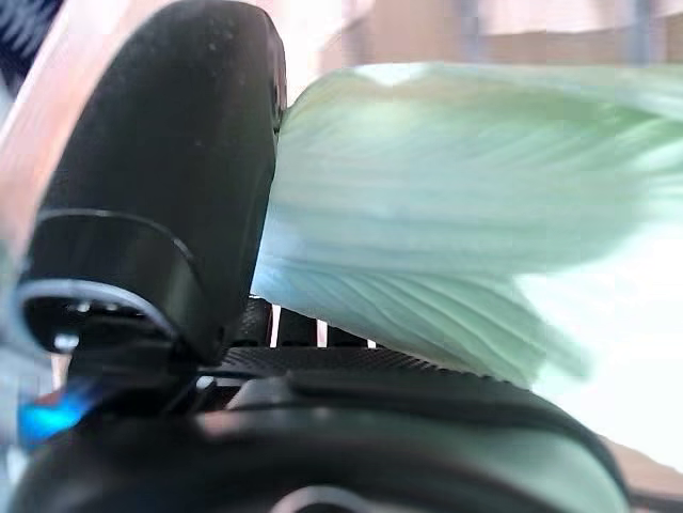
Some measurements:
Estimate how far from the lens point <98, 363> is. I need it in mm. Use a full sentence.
The distance from the camera to point <98, 363> is 51 millimeters.
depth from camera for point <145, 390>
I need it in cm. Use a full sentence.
Looking through the camera, point <145, 390> is about 5.0 centimeters away.
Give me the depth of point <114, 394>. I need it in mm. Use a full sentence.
From where the picture was taken, point <114, 394> is about 50 millimeters away.
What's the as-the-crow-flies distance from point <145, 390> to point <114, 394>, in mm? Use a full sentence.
The segment joining point <145, 390> and point <114, 394> has a length of 5 millimeters.
